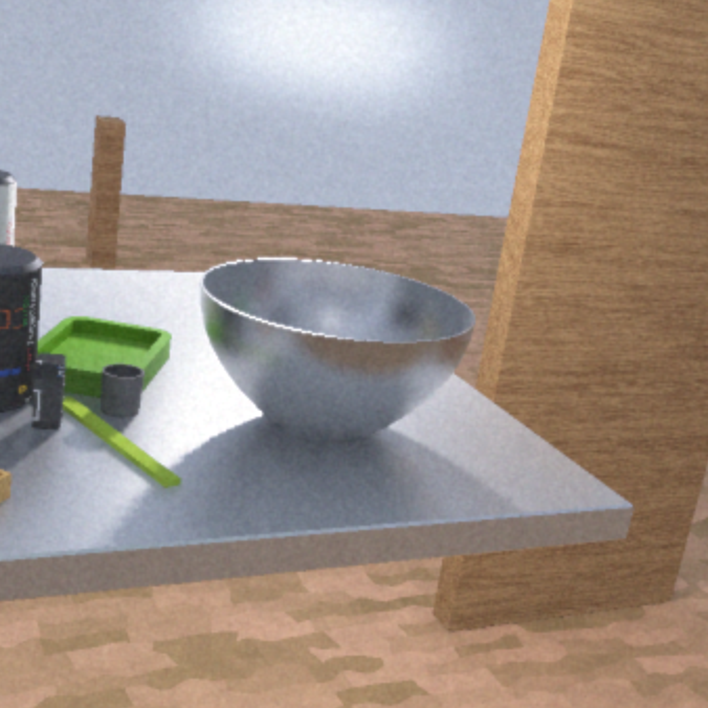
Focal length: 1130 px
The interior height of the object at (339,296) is 0.103 m.
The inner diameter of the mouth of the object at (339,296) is 0.208 m.
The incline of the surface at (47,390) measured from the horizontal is 90 degrees.
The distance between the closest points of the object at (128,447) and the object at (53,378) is 0.009 m.
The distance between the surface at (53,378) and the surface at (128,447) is 0.073 m.
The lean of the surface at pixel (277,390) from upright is 33 degrees.
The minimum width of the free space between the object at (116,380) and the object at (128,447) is 0.012 m.
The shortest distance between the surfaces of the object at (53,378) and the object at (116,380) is 0.032 m.
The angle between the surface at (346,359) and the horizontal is 81 degrees.
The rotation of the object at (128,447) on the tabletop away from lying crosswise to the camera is 50 degrees.
